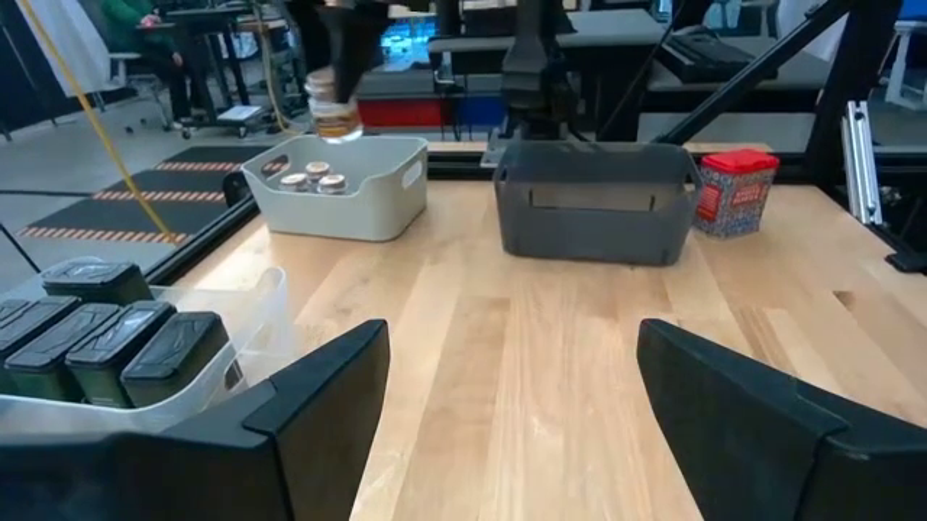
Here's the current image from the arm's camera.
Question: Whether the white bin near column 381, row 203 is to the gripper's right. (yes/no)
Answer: no

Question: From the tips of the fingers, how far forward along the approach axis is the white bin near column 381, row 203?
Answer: ~40.0 cm

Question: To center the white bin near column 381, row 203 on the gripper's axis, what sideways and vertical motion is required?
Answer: 10.4 cm to the left, then 5.4 cm down

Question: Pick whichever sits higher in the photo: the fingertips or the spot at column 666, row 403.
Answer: the fingertips

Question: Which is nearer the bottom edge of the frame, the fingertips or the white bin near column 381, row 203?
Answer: the fingertips

